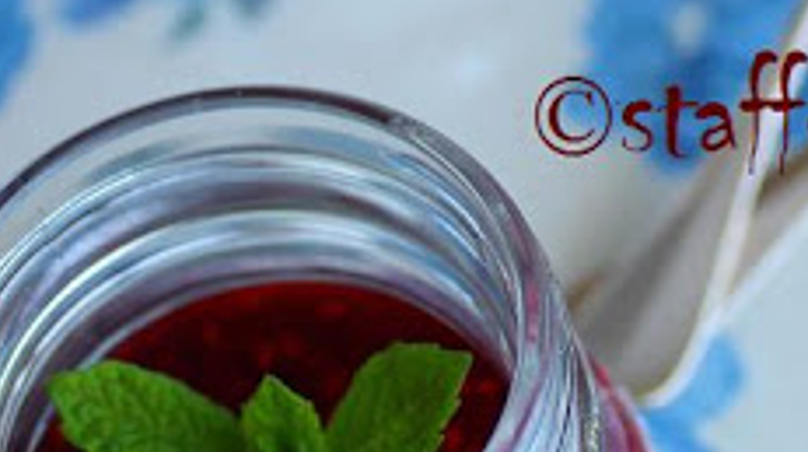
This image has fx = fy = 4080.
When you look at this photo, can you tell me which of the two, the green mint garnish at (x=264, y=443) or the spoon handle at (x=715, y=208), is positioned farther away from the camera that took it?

the spoon handle

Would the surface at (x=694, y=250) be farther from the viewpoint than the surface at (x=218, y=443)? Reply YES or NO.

YES

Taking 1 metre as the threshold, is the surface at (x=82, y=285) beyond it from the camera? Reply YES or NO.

NO

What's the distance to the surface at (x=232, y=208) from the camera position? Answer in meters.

0.416 metres

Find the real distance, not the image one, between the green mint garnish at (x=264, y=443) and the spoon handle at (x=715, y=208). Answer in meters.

0.083 metres

